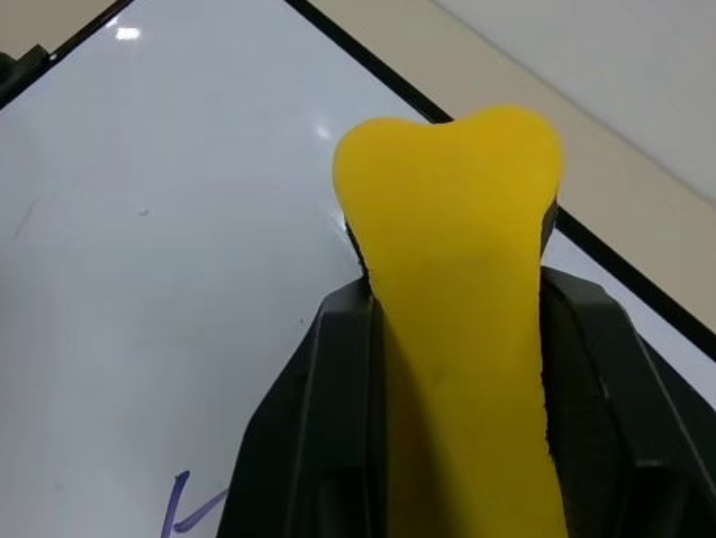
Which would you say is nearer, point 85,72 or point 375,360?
point 375,360

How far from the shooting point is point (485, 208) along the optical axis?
0.278ft

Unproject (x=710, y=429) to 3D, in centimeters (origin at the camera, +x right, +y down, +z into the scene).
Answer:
(3.8, 1.7, 6.4)

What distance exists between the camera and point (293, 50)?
16.9 centimetres

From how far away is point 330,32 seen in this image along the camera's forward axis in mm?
169

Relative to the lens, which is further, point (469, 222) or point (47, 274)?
point (47, 274)

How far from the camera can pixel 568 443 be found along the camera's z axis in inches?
3.04

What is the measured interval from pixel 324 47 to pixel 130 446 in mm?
113

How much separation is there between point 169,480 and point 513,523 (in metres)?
0.092

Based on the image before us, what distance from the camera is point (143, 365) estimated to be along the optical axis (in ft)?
0.514

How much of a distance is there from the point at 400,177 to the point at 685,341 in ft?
0.276

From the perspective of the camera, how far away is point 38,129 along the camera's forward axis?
7.34 inches

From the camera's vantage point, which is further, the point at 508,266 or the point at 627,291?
the point at 627,291

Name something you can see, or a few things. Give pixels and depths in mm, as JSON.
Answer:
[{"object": "eraser", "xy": [455, 337], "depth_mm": 83}]

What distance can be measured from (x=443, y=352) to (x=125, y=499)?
101 millimetres

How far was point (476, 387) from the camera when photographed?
0.083 m

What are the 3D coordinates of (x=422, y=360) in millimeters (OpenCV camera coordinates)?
(9, 12, 84)

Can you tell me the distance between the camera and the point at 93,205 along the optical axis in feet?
0.572
